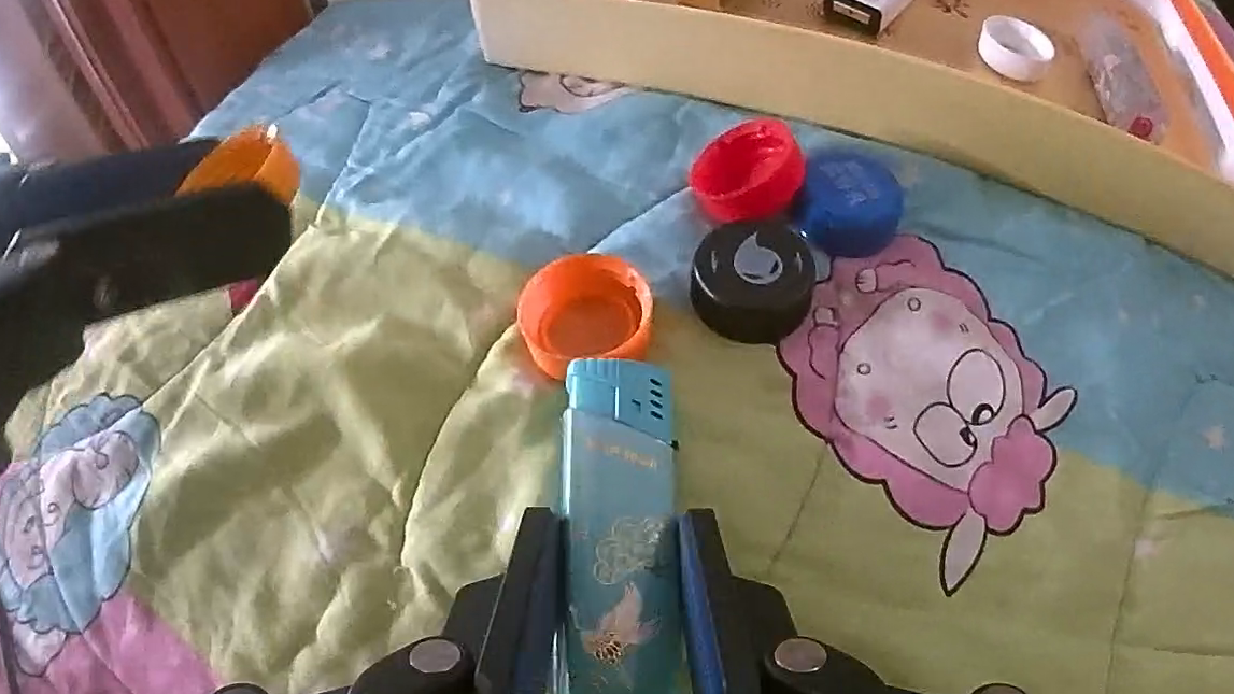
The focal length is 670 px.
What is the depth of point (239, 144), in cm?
11.8
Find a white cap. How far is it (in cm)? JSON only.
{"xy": [1016, 46], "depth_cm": 20.6}
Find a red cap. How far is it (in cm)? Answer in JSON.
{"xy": [747, 171], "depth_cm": 17.5}
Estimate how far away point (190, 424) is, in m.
0.151
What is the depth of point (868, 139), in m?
0.191
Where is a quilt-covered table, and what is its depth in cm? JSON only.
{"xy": [1175, 500], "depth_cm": 12.0}
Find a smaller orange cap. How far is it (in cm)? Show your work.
Location: (584, 319)
Edges: (518, 332), (651, 293)
Span in pixels = sqrt((651 - 518)^2 + (332 - 293)^2) = 139 px
True span: about 3.2 cm
Distance = focal length * true span / span in pixels = 670 * 3.2 / 139 = 15.4 cm
